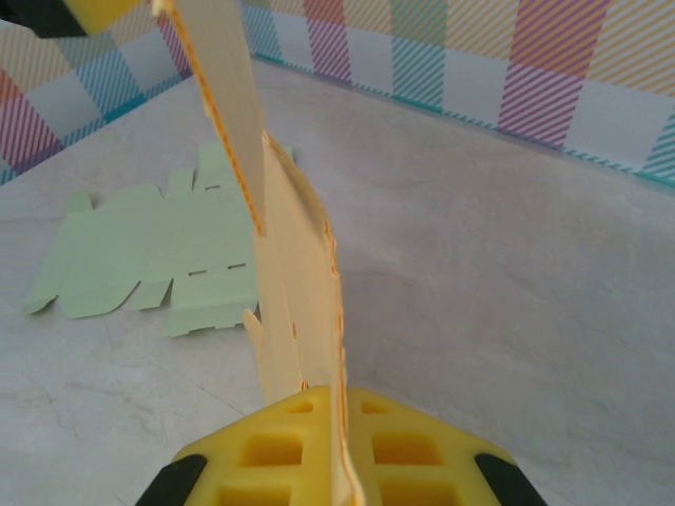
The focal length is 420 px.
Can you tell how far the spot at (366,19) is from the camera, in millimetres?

594mm

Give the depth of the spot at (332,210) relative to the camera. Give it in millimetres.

487mm

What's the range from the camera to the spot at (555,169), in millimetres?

473mm

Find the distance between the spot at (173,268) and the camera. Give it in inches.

18.4in

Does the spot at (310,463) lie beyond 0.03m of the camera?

Yes

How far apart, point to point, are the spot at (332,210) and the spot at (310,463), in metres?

0.434m

